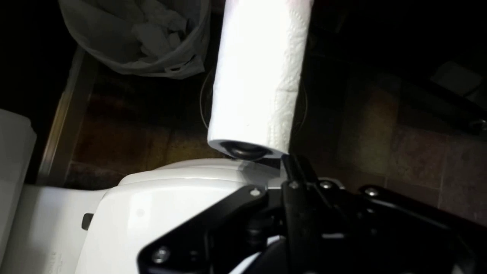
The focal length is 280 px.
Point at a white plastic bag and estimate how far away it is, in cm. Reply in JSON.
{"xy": [95, 42], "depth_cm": 55.9}
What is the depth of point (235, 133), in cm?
16.5
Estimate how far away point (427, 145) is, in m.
0.788
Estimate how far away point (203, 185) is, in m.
0.364
